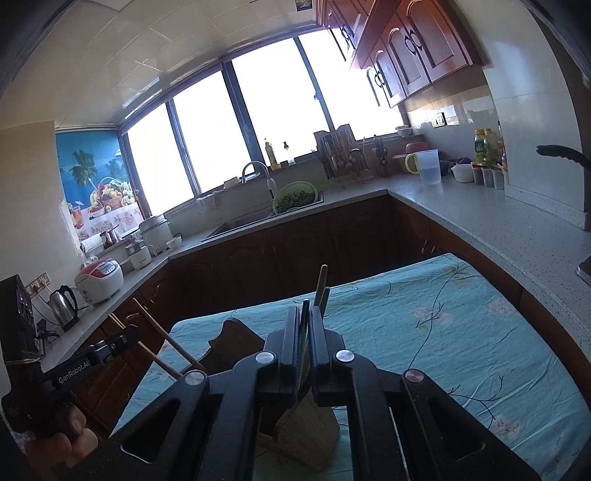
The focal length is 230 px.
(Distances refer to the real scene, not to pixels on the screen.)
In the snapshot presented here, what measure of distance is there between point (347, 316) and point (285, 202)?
1146 mm

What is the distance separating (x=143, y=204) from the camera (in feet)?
6.321

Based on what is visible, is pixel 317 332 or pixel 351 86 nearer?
pixel 317 332

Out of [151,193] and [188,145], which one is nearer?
[188,145]

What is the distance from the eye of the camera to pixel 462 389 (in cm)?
19.7

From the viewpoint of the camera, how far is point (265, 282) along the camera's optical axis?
1.373m

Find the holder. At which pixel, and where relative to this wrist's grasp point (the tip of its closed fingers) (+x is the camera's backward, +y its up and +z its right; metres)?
[307,433], offset (-0.022, -0.118, 0.005)

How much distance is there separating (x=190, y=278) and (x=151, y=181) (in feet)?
4.285

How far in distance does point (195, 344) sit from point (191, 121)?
79.62 inches

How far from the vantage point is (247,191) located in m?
1.700

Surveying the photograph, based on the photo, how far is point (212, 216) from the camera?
5.900ft

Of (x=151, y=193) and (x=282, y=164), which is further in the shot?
(x=151, y=193)

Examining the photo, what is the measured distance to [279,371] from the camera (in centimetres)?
7.5

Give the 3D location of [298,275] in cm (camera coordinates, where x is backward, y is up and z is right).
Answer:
(-134.1, -12.9, -1.3)

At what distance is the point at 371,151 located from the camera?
1.394m

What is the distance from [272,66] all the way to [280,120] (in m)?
0.550

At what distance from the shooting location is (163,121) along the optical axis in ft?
5.412

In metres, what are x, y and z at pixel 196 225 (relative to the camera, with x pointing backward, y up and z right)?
(-1.845, 0.246, -0.911)
